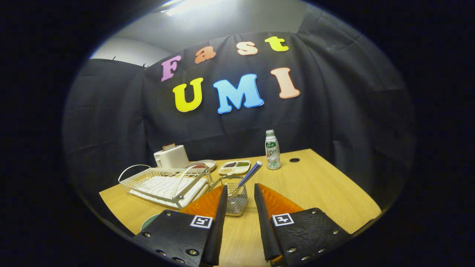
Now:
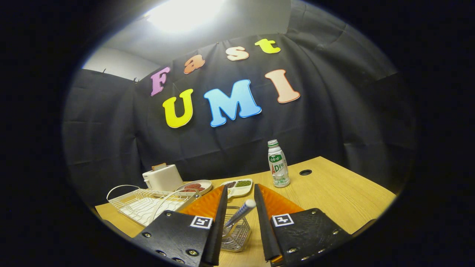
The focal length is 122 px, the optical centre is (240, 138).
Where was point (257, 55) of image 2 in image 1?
[265, 51]
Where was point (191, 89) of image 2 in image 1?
[201, 78]
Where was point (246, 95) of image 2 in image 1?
[251, 88]
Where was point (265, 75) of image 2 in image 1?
[271, 72]
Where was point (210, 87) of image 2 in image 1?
[219, 78]
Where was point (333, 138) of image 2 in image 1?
[324, 134]
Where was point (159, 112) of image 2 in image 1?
[169, 97]
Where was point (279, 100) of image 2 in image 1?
[280, 95]
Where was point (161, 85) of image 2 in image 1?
[172, 72]
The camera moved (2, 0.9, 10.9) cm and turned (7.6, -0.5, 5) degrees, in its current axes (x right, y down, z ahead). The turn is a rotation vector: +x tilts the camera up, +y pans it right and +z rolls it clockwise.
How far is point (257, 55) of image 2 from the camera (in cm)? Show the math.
Same point in image 1: (265, 51)
Lens distortion: too large to triangulate
Depth by eye ≈ 71.7 cm
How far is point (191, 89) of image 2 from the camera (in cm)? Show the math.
Same point in image 1: (201, 78)
Lens distortion: too large to triangulate
Depth by eye ≈ 79.2 cm
